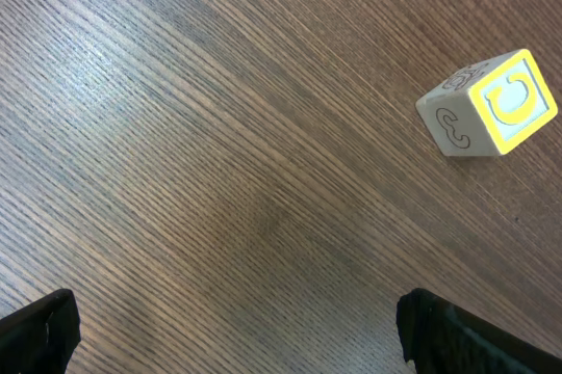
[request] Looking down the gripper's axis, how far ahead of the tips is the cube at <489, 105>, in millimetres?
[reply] 55 mm ahead.
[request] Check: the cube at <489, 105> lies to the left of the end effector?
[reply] no
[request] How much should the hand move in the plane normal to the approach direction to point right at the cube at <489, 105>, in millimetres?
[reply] The gripper should go 92 mm right and 45 mm up.
